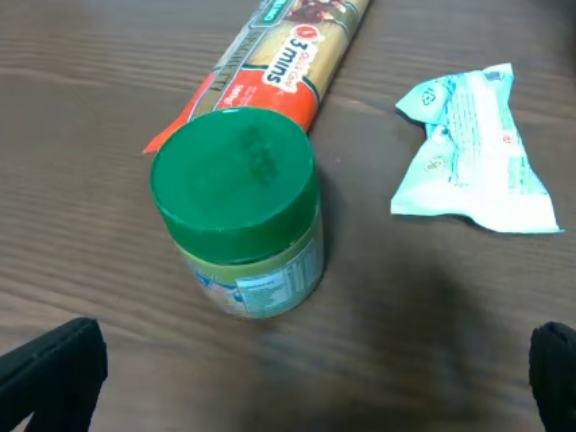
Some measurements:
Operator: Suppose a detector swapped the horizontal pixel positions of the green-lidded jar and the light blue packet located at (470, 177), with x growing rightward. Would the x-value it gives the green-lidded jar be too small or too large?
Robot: too large
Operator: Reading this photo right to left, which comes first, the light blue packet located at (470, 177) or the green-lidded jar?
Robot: the light blue packet
